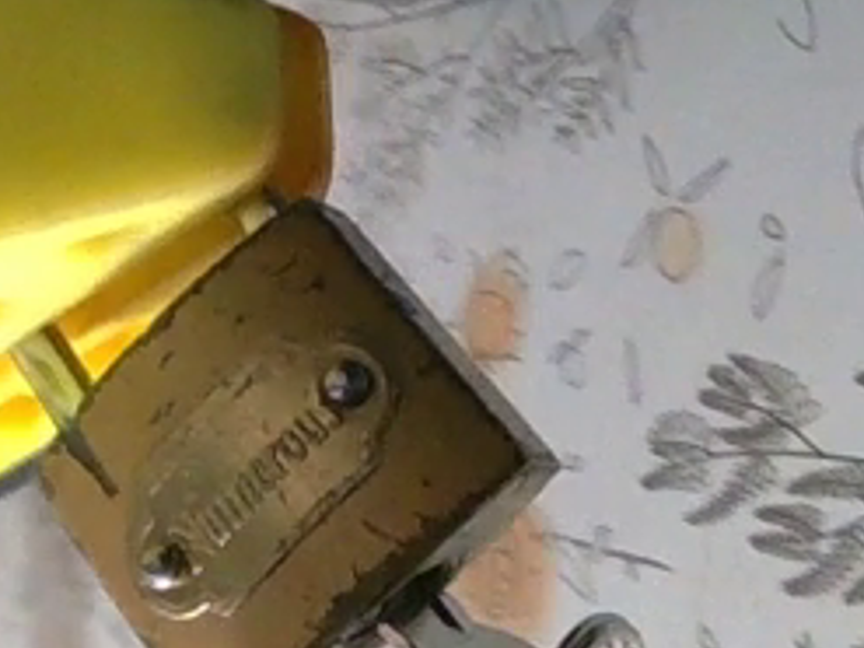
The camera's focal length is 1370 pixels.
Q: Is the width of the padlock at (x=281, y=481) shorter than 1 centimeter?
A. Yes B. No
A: B.
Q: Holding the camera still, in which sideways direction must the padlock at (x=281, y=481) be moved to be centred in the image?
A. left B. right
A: B.
